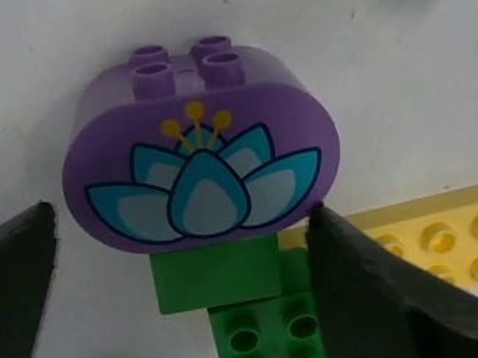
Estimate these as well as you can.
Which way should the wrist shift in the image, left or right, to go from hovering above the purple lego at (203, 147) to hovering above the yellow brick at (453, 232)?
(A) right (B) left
(A)

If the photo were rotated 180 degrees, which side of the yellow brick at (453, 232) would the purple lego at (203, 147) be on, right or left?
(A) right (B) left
(A)

